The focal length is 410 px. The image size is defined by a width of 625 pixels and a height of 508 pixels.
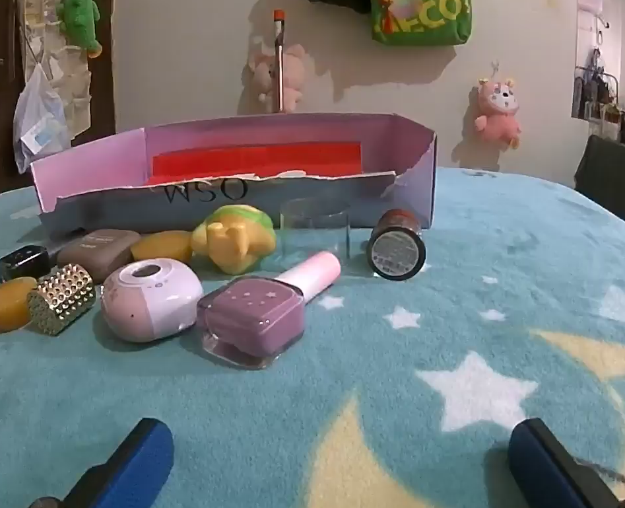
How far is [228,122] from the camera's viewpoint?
458 millimetres

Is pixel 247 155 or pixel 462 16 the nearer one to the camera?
pixel 247 155

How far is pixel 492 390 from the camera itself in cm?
12.4

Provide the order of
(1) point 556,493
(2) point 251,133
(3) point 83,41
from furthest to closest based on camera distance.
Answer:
(3) point 83,41
(2) point 251,133
(1) point 556,493

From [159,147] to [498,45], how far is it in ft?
4.126

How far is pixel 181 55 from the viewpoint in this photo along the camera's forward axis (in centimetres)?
130.9

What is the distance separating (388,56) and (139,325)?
1.351 metres

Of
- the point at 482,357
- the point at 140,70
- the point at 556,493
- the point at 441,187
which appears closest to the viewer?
the point at 556,493

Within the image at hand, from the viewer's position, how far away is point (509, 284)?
0.196 metres

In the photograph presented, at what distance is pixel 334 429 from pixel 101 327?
0.122m

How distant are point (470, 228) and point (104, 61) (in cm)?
151.7

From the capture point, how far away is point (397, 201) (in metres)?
0.264

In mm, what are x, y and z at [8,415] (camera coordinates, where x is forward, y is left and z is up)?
(114, 119, -56)

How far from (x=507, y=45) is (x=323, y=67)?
660 mm

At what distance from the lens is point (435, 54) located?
1.232m

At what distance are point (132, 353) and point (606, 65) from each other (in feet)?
5.719

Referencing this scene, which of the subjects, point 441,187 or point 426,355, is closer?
point 426,355

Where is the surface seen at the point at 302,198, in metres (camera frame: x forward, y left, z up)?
(0.264, 0.007, 0.036)

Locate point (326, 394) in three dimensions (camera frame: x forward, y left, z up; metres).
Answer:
(0.128, -0.004, -0.046)

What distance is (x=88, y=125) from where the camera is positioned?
1.228m

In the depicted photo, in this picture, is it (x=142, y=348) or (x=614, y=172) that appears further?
(x=614, y=172)

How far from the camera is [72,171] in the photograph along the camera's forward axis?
12.86 inches

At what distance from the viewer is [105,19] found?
1202mm
